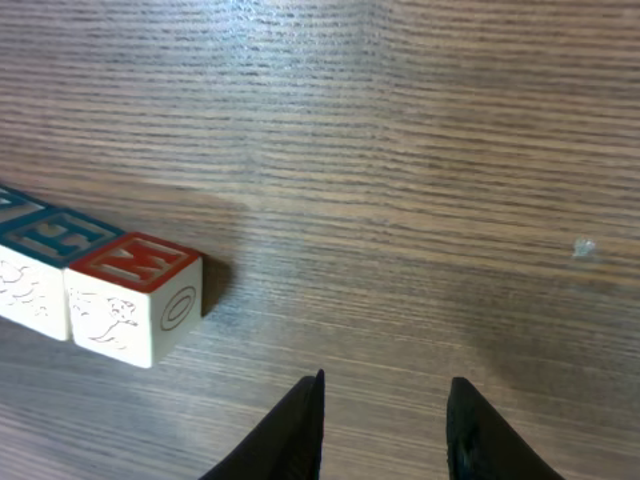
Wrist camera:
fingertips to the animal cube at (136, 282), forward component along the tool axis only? approximately 1.7 in
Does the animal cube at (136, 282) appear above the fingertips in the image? yep
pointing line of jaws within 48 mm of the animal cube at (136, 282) nope
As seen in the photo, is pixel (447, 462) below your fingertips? yep
